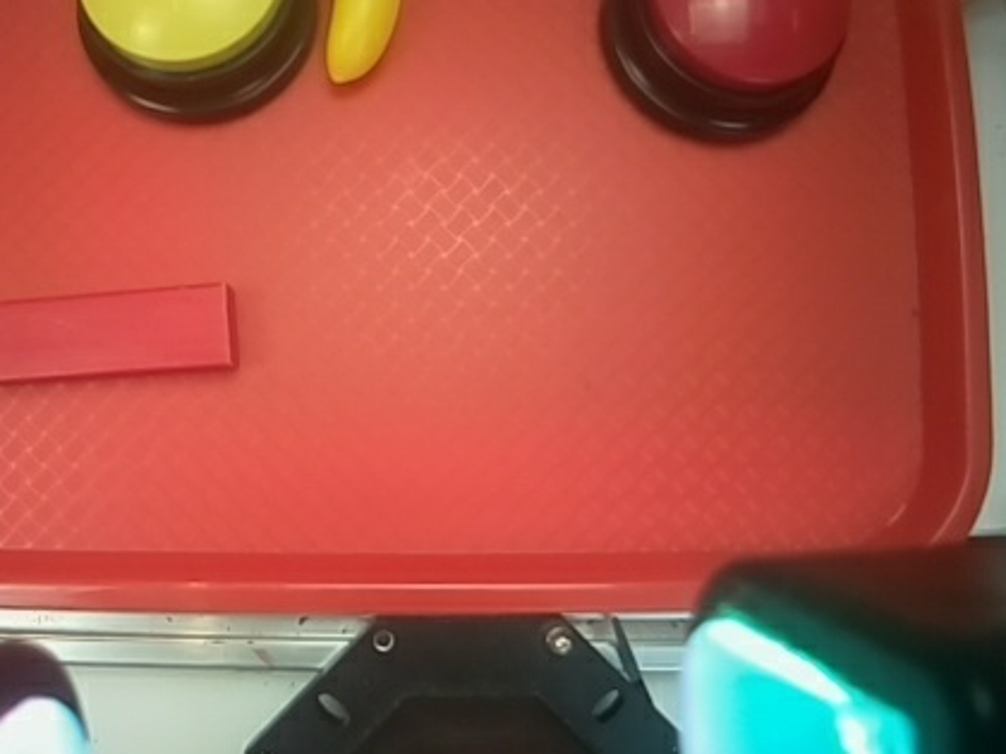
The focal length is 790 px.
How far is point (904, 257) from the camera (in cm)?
28.6
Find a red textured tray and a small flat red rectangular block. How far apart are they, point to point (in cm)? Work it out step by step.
Red textured tray: pixel (626, 470), depth ≈ 28.3 cm
Small flat red rectangular block: pixel (104, 333), depth ≈ 27.6 cm
Gap in the image plane ≈ 19.1 cm
Depth gap = 28.3 − 27.6 = 0.7 cm
Distance = √(gap in the image plane² + depth gap²) = √(19.1² + 0.7²) = 19.1 cm
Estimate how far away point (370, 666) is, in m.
0.27
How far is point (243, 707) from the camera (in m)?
0.28
